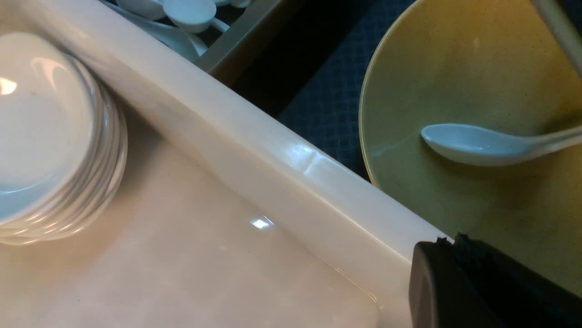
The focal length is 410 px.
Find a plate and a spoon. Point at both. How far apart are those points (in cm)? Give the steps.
Plate: pixel (469, 67), depth ≈ 30.8 cm
Spoon: pixel (471, 145), depth ≈ 30.2 cm
Gap across the image ≈ 5.8 cm
Depth gap = 30.8 - 30.2 = 0.6 cm
Total distance = √(gap across the image² + depth gap²) = √(5.8² + 0.6²) = 5.8 cm
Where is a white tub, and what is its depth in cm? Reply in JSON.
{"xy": [184, 261], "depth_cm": 32.3}
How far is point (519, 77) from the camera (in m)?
0.312
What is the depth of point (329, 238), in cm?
23.3
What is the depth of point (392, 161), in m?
0.274
